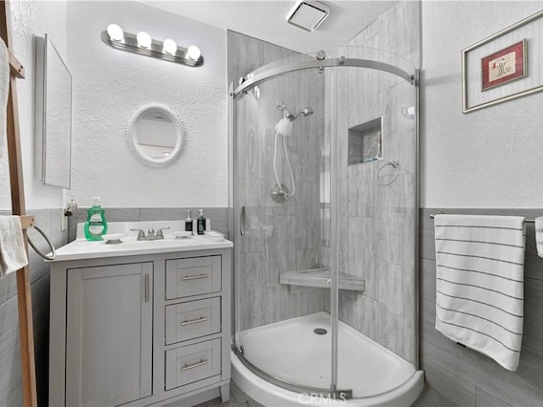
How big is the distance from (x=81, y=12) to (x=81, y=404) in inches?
86.2

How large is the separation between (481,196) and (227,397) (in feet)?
5.57

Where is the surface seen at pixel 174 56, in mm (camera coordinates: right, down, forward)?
(-688, -1044, 1889)

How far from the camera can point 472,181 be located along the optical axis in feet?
4.32

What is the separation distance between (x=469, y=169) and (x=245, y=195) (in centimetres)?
126

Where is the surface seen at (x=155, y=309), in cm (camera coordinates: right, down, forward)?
(-57, 52, 130)

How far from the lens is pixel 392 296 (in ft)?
5.14

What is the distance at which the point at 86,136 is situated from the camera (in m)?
1.68

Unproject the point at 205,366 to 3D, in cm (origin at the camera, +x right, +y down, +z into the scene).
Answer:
(-35, 86, 140)

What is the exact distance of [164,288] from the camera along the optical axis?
1.32m

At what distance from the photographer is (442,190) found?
1.46 metres

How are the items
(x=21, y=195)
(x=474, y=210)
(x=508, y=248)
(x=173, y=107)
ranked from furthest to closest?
(x=173, y=107)
(x=474, y=210)
(x=508, y=248)
(x=21, y=195)

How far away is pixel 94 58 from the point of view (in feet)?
5.60

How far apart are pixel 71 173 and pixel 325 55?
1.66 m

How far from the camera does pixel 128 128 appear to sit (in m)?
1.77

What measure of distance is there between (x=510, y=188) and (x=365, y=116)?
769 mm

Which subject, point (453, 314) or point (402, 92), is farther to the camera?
point (402, 92)

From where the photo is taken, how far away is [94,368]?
3.94 feet

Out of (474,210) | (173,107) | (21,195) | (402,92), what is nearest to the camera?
(21,195)

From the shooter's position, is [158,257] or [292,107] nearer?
[158,257]

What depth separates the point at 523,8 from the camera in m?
1.12

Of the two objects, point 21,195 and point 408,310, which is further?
point 408,310

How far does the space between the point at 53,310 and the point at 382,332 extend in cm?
171
